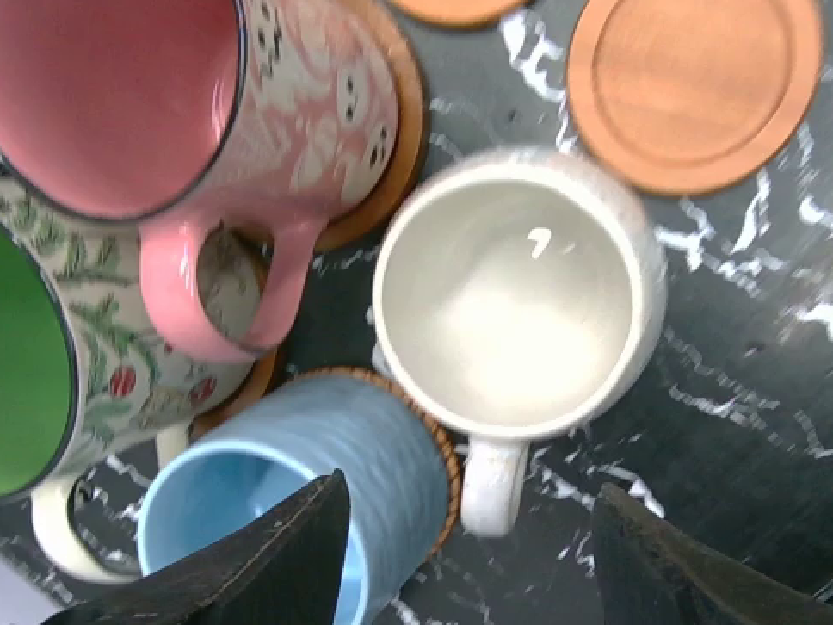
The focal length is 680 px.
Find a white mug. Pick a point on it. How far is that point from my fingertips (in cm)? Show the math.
Where the fingertips would meet: pixel (466, 496), depth ≈ 14.9 cm
White mug: pixel (518, 333), depth ≈ 21.9 cm
Forward = object depth - fingertip depth = 21.9 - 14.9 = 7.0 cm
Right of the fingertips ≈ 1.6 cm
Down from the fingertips ≈ -4.4 cm
Straight-line distance = sqrt(forward^2 + right^2 + down^2) = sqrt(7.0^2 + 1.6^2 + (-4.4)^2) = 8.4 cm
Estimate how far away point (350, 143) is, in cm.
22.6
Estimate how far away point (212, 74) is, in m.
0.253
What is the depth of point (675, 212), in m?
0.263
